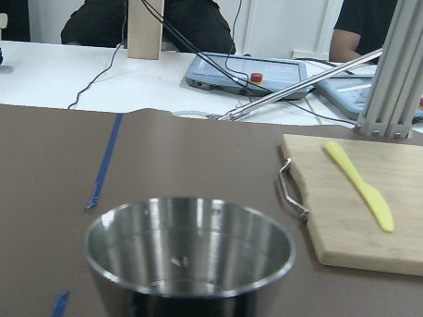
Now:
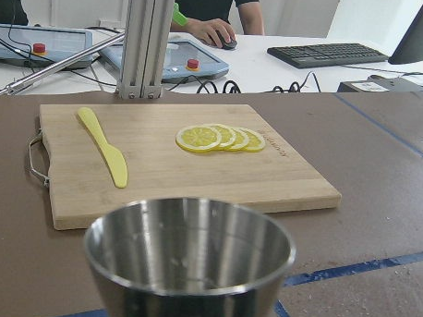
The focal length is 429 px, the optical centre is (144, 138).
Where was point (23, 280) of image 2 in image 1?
[298, 308]
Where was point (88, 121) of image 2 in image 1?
[338, 156]
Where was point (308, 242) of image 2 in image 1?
out of view
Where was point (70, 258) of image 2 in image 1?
[342, 296]
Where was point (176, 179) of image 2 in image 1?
out of view
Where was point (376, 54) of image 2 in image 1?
out of view
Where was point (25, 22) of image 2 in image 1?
[233, 51]
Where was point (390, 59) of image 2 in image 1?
out of view
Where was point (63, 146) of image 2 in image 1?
[315, 179]
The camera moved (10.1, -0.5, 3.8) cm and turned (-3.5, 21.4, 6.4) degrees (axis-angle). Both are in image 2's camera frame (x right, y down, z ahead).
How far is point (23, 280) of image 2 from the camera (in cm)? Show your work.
In image 1: (298, 308)
Lens distortion: small
With the camera's turn undone = (298, 308) rotated by (3.5, -21.4, -6.4) degrees = (145, 260)
Parallax in x = 145 − 23 = 122 px
Pixels from centre = 145 − 144 = 1 px
Depth = (focal length × move right − pixels from centre × move ahead) ÷ parallax = (429 × 10.1 − 1 × 3.8) ÷ 122 = (4332.9 − 3.8) ÷ 122 = 4329.1 ÷ 122 = 35.5 cm
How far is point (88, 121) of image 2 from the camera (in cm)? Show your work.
In image 1: (338, 156)
Lens distortion: small
With the camera's turn undone = (338, 156) rotated by (3.5, -21.4, -6.4) degrees = (166, 118)
Parallax in x = 166 − 88 = 78 px
Pixels from centre = 166 − 144 = 22 px
Depth = (focal length × move right − pixels from centre × move ahead) ÷ parallax = (429 × 10.1 − 22 × 3.8) ÷ 78 = (4332.9 − 83.6) ÷ 78 = 4249.3 ÷ 78 = 54.5 cm
